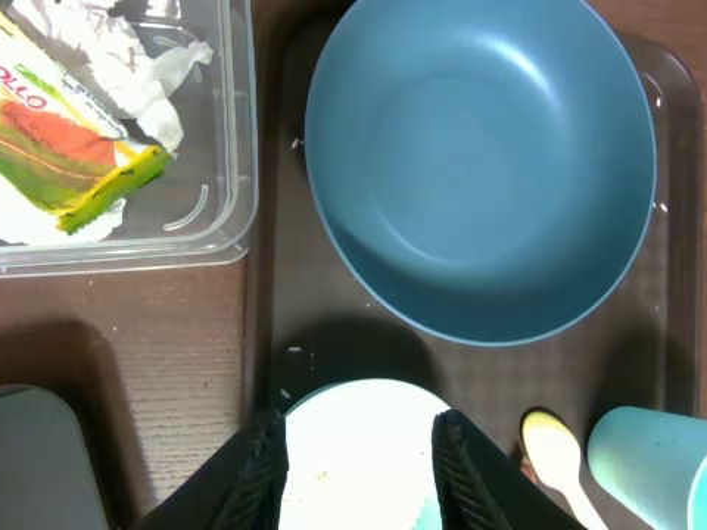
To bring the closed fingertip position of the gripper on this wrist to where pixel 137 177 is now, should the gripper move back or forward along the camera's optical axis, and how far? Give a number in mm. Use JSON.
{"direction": "forward", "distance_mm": 113}

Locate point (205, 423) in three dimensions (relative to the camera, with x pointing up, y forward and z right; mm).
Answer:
(-84, 253, -78)

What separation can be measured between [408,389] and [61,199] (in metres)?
0.174

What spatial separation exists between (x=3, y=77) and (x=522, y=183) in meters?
0.270

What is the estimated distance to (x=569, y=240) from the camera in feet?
0.955

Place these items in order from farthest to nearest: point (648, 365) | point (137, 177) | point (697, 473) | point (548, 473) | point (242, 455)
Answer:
point (648, 365) > point (548, 473) > point (697, 473) > point (137, 177) > point (242, 455)

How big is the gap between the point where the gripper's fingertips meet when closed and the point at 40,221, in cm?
16.9

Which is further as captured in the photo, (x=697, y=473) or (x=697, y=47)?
(x=697, y=47)

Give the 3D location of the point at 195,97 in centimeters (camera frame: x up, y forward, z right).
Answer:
(8.8, 25.1, -8.3)

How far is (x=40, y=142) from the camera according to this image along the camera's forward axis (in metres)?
0.195

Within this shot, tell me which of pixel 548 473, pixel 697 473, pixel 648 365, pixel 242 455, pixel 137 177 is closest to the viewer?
pixel 242 455

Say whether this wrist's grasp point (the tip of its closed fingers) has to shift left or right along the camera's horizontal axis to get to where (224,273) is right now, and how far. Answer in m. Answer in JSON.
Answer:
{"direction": "left", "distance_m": 0.068}

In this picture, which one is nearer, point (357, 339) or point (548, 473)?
point (357, 339)

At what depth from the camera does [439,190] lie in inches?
11.27

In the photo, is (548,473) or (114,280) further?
(548,473)

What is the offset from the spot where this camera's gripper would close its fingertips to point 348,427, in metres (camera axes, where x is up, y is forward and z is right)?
(-0.053, 0.159, -0.002)

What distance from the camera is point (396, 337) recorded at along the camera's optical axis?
0.279 metres

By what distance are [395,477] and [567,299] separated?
5.42 inches

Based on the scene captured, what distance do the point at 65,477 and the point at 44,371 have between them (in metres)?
0.053

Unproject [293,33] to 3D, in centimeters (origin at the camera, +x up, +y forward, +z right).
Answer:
(13.0, 26.8, -3.3)

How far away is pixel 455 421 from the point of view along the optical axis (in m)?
0.086

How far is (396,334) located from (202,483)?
0.220 metres

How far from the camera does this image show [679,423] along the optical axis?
0.268 meters

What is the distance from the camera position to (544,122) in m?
0.300

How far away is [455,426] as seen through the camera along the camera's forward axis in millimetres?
85

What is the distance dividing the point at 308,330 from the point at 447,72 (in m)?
0.174

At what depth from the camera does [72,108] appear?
0.201 metres
